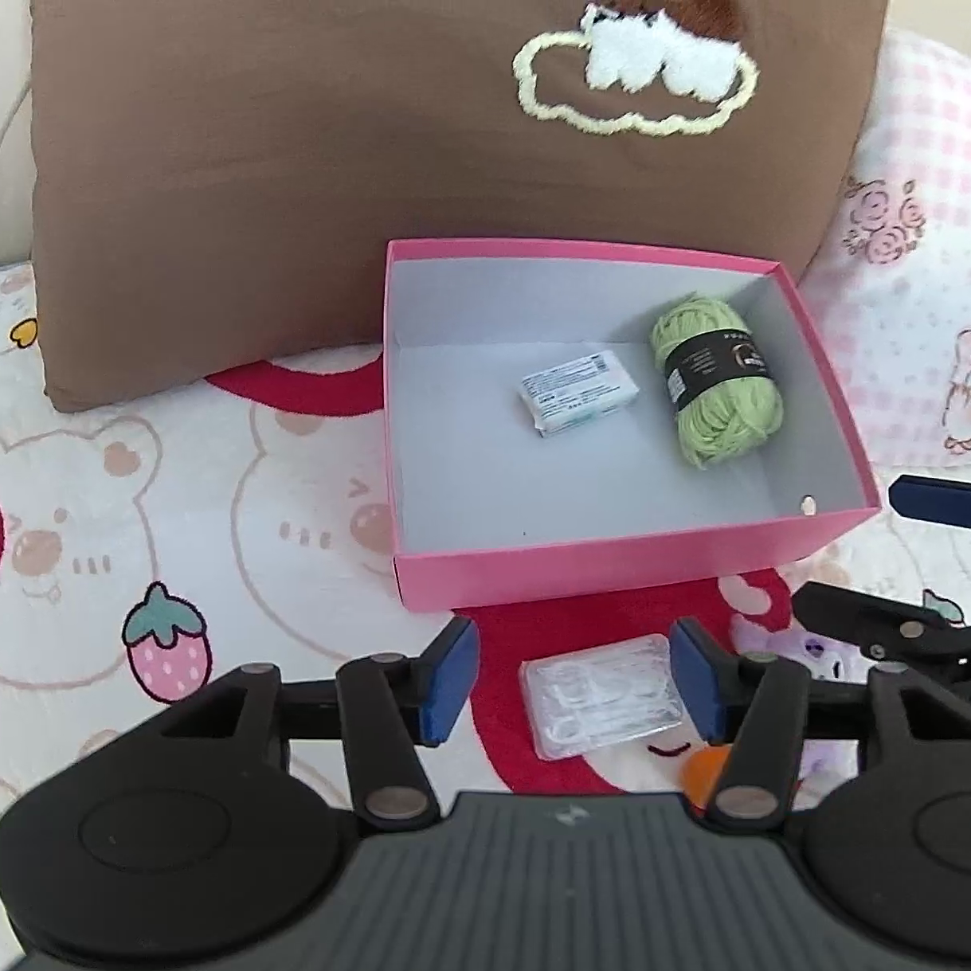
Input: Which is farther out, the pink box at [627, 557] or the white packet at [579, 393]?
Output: white packet
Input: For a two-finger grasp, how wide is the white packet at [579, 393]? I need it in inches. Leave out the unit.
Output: 1.8
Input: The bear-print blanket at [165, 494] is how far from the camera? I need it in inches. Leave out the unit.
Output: 13.4
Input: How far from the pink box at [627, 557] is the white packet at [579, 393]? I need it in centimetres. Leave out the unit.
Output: 15.0
